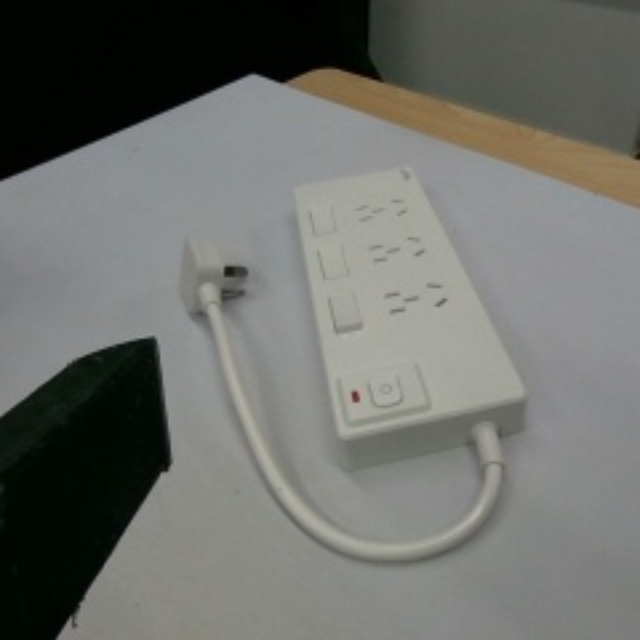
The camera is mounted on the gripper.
Input: Quick check: width of the white power strip at (422, 377)? Give it in cm. Digits only.
Output: 8.2
Input: Quick one: the white plug at (206, 270) or the white power strip at (422, 377), which is farther out from the camera?
Output: white plug
Input: Find the real distance, not the image one, between the white power strip at (422, 377) and the white plug at (206, 270). Give it in cm. Digits only.
Output: 14.3
